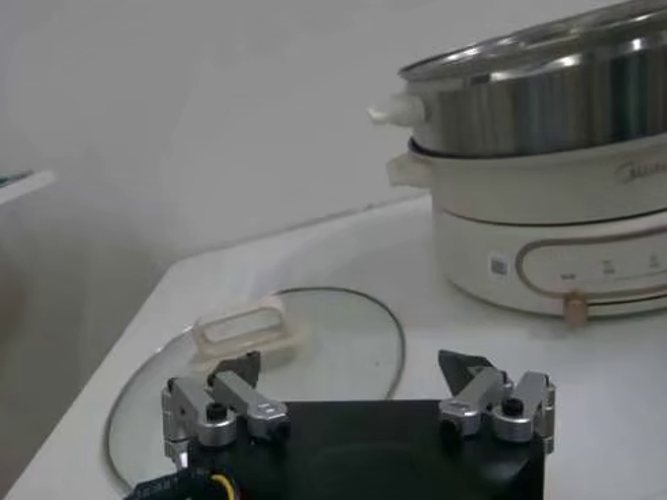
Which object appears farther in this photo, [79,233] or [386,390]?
[79,233]

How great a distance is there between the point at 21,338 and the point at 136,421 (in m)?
0.622

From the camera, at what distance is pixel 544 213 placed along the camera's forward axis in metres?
0.339

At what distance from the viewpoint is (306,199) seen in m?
0.760

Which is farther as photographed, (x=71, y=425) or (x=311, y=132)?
(x=311, y=132)

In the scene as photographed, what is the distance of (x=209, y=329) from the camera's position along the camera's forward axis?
1.417 ft

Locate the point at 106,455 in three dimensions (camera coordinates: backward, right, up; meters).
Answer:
(-0.366, -0.190, -0.172)

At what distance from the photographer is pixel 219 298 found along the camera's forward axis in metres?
0.597

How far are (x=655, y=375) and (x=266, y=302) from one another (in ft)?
0.987

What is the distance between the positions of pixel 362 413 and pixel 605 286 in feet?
0.848

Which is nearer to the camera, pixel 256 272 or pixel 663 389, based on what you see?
pixel 663 389

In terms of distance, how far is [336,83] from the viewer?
0.690m

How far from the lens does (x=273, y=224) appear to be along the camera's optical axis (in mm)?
776

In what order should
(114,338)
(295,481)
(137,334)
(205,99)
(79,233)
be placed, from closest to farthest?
(295,481) < (137,334) < (205,99) < (79,233) < (114,338)

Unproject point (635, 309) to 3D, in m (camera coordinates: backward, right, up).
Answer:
(-0.342, 0.231, -0.045)

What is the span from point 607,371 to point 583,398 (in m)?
0.034

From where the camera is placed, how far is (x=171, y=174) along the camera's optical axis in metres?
0.737

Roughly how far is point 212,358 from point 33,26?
0.583 m

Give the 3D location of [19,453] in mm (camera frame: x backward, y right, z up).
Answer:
(-953, -688, -444)

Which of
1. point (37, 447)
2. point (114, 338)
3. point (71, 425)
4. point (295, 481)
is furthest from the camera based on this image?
point (37, 447)

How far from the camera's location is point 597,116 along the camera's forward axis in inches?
11.47

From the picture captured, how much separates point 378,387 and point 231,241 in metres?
0.492

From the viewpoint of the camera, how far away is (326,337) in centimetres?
44.2
